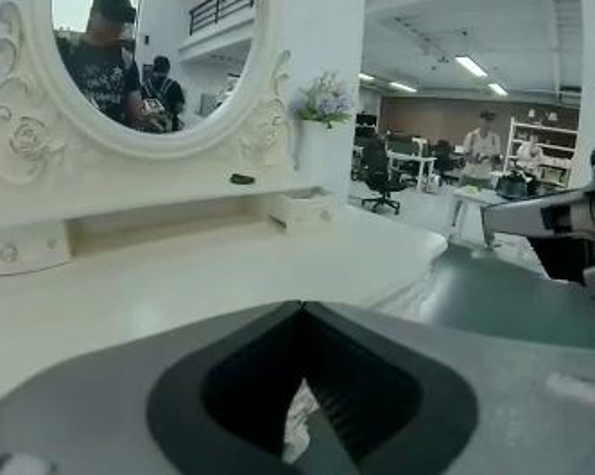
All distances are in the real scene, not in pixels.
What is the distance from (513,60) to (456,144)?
183.0 cm

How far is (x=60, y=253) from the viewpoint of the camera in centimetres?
33.4

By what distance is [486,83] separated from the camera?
3.669 m

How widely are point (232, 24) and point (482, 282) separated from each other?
2.228 meters

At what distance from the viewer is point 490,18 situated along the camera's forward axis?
1985 millimetres

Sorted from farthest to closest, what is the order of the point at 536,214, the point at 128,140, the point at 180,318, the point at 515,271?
1. the point at 515,271
2. the point at 128,140
3. the point at 180,318
4. the point at 536,214

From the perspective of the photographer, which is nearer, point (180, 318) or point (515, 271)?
point (180, 318)

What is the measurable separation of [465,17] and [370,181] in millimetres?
2569

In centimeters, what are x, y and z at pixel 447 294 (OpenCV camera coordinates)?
(99.2, 42.0, 173.3)

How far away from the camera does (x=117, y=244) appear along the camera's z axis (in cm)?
42.4

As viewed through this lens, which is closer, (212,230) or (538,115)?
(212,230)

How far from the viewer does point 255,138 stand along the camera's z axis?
61.1cm

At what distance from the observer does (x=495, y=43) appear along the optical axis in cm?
263.9

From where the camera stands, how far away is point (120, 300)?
311mm

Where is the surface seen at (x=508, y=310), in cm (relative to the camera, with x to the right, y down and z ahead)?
(133.4, 54.1, 153.1)

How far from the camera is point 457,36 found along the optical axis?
106.99 inches

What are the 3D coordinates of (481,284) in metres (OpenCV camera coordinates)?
(1.337, 0.401, 1.826)

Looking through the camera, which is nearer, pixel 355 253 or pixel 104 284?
pixel 104 284

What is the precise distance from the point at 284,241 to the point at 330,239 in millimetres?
97

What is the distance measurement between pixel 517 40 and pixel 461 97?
5.697 ft

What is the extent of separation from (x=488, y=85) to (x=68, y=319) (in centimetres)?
566.8

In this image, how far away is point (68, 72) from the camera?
330 mm

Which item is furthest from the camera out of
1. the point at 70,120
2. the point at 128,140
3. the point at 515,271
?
the point at 515,271
